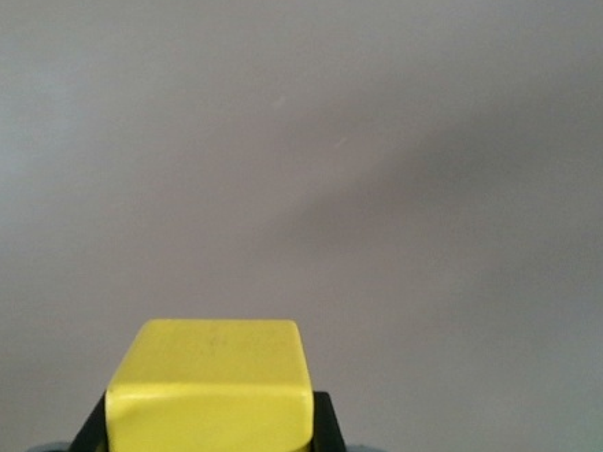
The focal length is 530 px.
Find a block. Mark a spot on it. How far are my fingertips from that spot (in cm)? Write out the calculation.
Where the fingertips would meet: pixel (220, 421), depth ≈ 16.4 cm
Block: pixel (207, 423), depth ≈ 13.2 cm
Forward = object depth − fingertip depth = 13.2 − 16.4 = -3.2 cm
Right of the fingertips ≈ -0.1 cm
Down from the fingertips ≈ -1.1 cm
Distance = √(forward² + right² + down²) = √((-3.2)² + (-0.1)² + (-1.1)²) = 3.4 cm
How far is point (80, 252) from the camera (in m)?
0.491
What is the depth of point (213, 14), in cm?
45.0
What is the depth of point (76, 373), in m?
0.521
